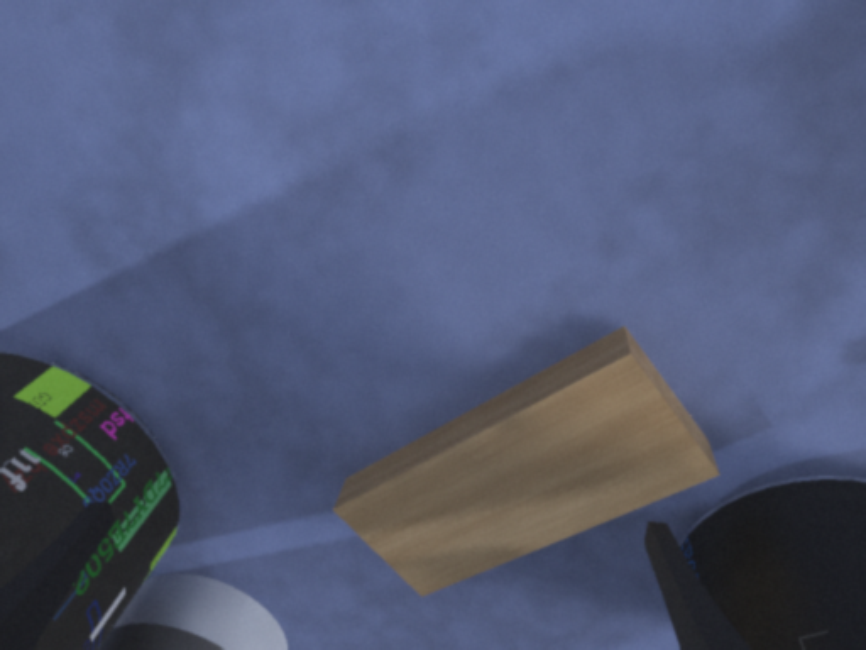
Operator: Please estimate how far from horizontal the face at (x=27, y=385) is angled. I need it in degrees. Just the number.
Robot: 90
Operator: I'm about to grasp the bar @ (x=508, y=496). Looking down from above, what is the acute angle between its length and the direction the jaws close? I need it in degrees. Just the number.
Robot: 40
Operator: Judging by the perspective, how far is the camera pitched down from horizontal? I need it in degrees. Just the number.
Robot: 60
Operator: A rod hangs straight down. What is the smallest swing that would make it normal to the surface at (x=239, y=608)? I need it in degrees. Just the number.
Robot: 90
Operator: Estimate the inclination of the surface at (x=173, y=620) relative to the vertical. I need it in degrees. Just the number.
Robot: 1
